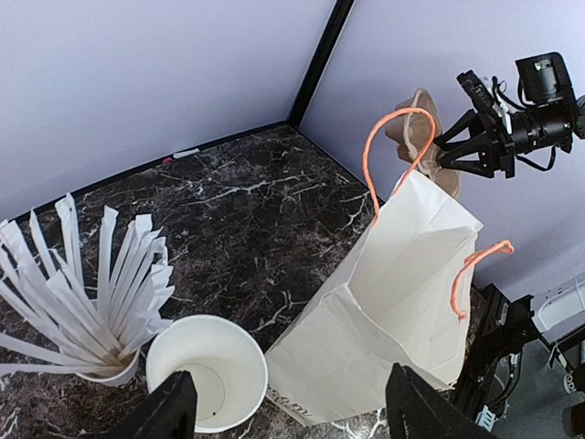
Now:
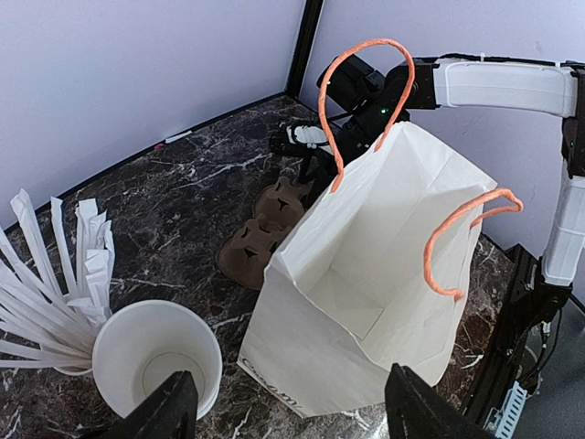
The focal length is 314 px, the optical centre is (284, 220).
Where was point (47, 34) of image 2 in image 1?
[84, 32]
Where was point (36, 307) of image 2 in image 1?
[74, 313]
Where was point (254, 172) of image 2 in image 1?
[258, 197]
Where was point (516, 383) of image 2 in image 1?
[486, 407]
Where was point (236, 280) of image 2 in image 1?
[241, 299]
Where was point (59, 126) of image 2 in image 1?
[78, 127]
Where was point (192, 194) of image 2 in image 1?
[200, 212]
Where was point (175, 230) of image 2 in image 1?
[184, 246]
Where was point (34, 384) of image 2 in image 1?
[34, 386]
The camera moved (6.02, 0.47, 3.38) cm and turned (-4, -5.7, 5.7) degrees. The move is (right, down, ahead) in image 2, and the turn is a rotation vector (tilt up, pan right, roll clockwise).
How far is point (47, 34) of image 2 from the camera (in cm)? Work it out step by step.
Same point in image 1: (84, 32)
Lens distortion: too large to triangulate
Depth by eye ≈ 29.8 cm
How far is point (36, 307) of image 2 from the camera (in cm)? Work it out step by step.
Same point in image 1: (74, 313)
Lens distortion: too large to triangulate
Depth by eye ≈ 18.5 cm
